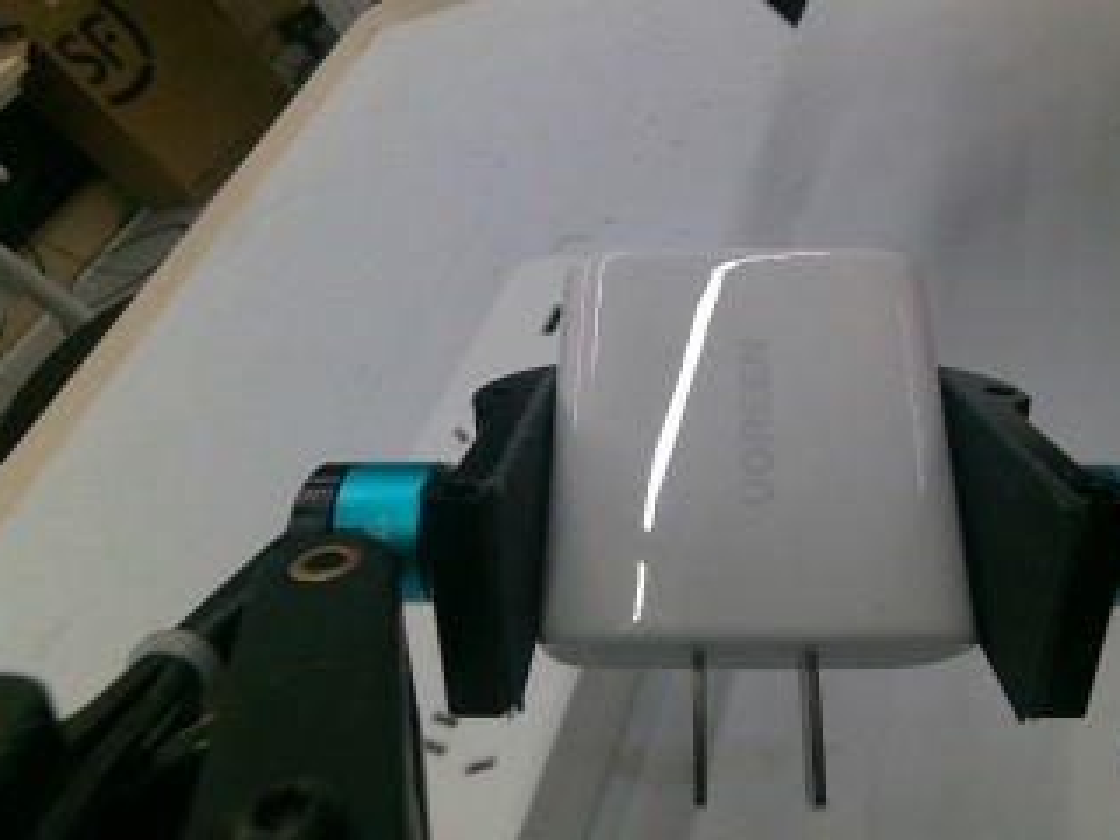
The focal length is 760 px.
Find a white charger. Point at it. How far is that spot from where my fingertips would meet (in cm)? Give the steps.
Where the fingertips would meet: pixel (740, 470), depth ≈ 11.4 cm
White charger: pixel (754, 551), depth ≈ 9.0 cm
Forward = object depth - fingertip depth = 9.0 - 11.4 = -2.4 cm
Right of the fingertips ≈ 0.0 cm
Down from the fingertips ≈ 0.8 cm
Distance = √(forward² + right² + down²) = √((-2.4)² + 0.0² + 0.8²) = 2.5 cm
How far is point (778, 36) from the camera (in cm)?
36.9
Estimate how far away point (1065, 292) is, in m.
0.23
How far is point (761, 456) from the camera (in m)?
0.09
